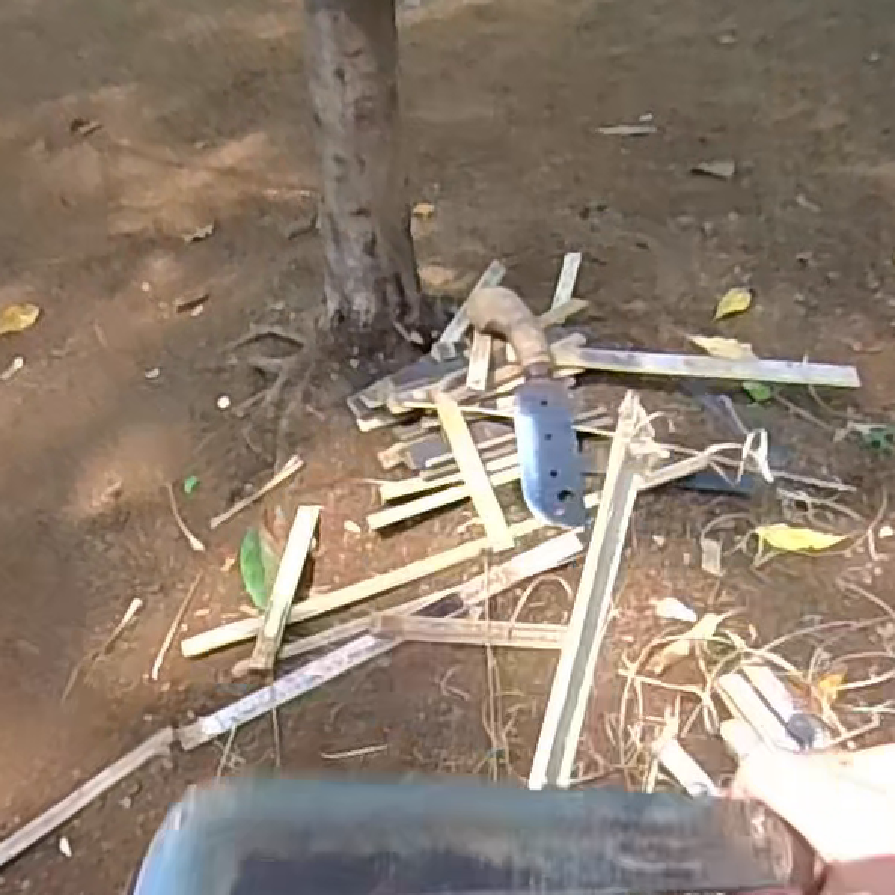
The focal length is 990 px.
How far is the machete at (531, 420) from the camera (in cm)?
124.8
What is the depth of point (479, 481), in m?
1.181
